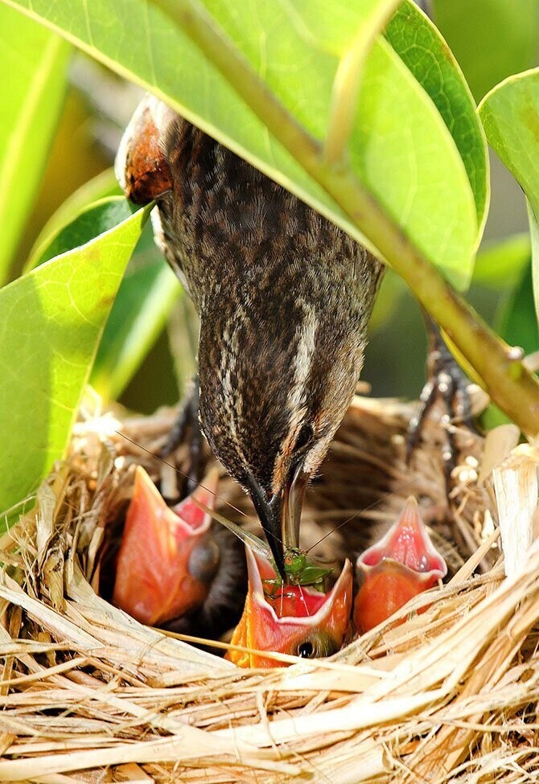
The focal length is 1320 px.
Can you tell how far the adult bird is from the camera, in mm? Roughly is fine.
Approximately 245 mm

